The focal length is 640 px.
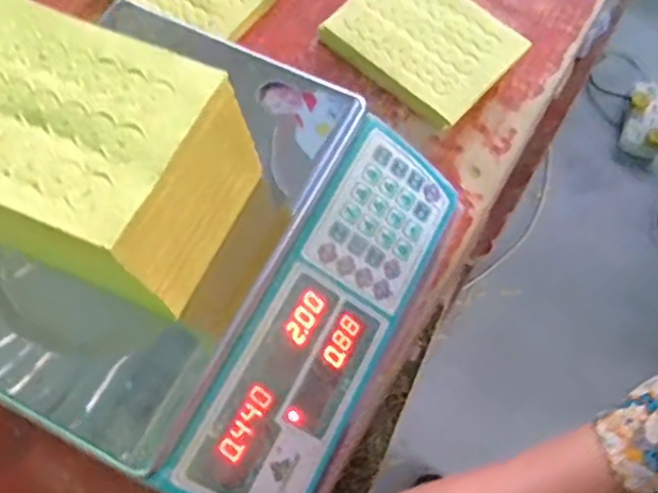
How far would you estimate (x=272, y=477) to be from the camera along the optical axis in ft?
1.435

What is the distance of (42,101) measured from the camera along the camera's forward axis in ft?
1.173

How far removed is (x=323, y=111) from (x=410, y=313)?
0.559 ft

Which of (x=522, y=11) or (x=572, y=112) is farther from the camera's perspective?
(x=572, y=112)

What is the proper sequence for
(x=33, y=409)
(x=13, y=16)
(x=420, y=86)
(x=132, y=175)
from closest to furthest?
(x=132, y=175) < (x=13, y=16) < (x=33, y=409) < (x=420, y=86)

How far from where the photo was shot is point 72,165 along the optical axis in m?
0.342

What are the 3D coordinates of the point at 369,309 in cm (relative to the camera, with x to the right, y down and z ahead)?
(3.2, 4.6, 47.7)

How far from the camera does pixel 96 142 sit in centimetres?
34.6

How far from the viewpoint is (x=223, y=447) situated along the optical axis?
0.430 metres

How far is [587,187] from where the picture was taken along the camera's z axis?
59.68 inches

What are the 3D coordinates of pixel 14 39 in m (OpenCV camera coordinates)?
(-0.179, -0.119, 0.373)

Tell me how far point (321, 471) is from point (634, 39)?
1709mm

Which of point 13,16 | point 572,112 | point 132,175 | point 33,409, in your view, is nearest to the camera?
point 132,175

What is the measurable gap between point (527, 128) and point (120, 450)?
422 mm

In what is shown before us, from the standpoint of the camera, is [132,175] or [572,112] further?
[572,112]

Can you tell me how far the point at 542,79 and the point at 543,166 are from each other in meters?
0.979

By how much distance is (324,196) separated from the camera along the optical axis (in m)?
0.463

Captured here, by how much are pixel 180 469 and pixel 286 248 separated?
156mm

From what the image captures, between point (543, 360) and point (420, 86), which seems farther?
point (543, 360)

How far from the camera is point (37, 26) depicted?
14.75 inches

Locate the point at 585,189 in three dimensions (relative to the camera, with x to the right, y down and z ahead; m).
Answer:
(0.632, -0.143, 1.518)

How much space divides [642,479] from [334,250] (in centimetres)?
24.2

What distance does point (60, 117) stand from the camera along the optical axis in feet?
1.159
